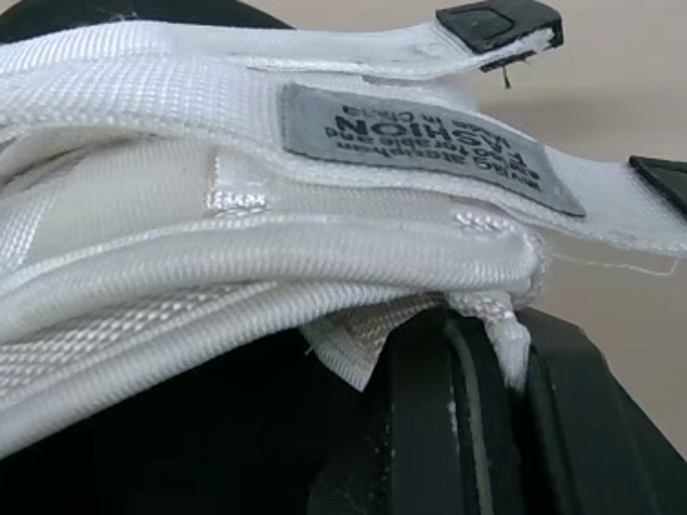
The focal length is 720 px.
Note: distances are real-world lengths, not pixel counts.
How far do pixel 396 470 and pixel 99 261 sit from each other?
4.4 cm

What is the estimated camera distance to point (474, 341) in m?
0.08

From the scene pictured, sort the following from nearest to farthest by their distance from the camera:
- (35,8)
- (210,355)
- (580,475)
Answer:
(580,475) < (210,355) < (35,8)

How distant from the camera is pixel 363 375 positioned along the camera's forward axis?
0.10 metres

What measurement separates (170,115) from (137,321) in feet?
0.08

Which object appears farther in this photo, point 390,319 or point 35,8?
point 35,8

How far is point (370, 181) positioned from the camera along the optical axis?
83 mm

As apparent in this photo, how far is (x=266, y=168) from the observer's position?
85 mm

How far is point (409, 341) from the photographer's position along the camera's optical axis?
8.0 cm

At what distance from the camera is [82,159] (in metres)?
0.10

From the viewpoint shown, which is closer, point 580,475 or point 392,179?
point 580,475

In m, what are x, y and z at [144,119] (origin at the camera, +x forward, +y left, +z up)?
(0.086, 0.023, 0.016)

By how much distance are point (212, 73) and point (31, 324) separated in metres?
0.04

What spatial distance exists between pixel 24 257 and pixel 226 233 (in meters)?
0.03

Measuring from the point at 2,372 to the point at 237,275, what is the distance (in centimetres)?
2.9

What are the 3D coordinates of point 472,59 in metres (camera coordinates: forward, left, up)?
(0.135, -0.025, 0.038)

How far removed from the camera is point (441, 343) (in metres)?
0.08

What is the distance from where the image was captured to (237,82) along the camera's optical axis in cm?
9.1

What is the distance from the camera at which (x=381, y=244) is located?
80 mm

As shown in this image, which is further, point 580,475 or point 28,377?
point 28,377

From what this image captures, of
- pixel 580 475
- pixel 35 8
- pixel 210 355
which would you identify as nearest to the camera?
pixel 580 475

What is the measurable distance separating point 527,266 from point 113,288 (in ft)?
0.16

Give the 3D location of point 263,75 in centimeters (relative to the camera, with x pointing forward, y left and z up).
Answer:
(9.4, 1.0, 2.4)
